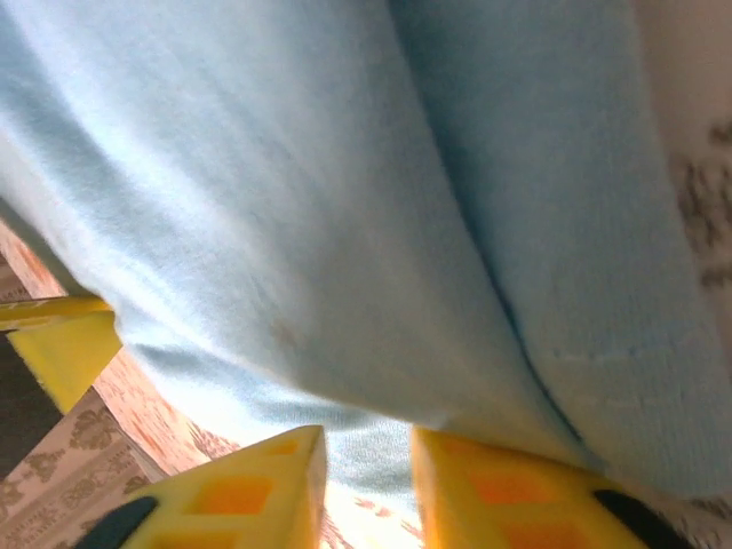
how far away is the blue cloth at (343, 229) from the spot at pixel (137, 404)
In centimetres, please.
~36.4 centimetres
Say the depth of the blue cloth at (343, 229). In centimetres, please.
Depth: 8.5 centimetres.
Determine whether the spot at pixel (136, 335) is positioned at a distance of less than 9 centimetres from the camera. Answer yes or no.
No
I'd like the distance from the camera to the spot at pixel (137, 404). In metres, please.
Roughly 0.372 metres.
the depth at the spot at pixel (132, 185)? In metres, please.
Maybe 0.136 metres.
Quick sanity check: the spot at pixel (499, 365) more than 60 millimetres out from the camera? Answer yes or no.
Yes
